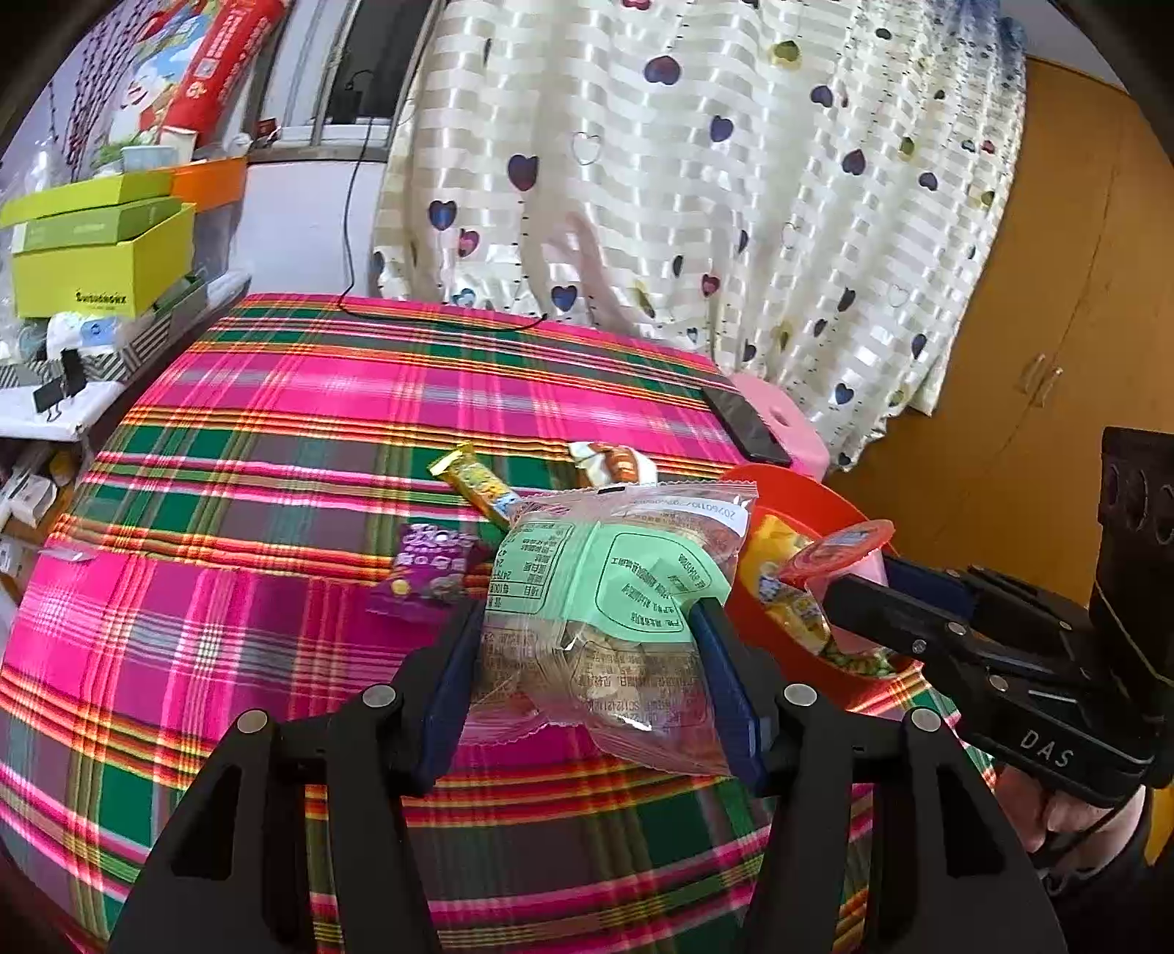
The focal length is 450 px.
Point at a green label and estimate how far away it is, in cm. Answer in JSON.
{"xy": [629, 581], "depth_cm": 10.7}
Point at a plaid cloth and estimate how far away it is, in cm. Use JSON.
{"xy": [242, 508], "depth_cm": 24.0}
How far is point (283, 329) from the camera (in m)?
0.426
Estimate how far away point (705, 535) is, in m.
0.120
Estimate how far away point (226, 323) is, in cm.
40.4
